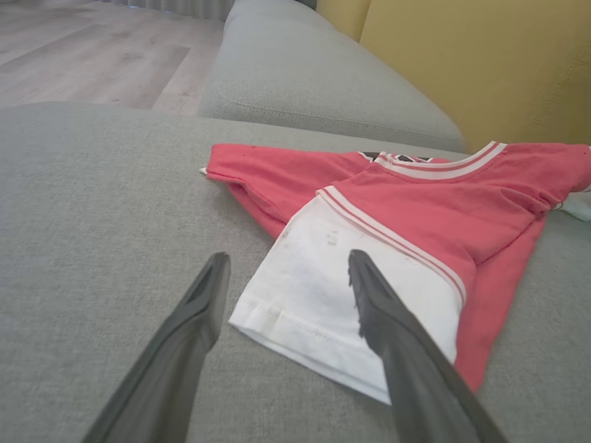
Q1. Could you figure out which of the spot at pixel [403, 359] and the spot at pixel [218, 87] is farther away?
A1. spot at pixel [218, 87]

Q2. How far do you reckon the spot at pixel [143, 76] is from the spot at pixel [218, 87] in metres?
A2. 1.17

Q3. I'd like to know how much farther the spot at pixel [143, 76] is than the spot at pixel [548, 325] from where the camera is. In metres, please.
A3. 1.28

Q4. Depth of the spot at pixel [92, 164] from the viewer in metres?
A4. 0.24

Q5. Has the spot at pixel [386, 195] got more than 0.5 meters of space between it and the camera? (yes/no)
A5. no

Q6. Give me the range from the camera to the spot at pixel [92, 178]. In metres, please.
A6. 0.23

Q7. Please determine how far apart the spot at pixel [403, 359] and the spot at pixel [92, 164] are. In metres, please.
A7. 0.27

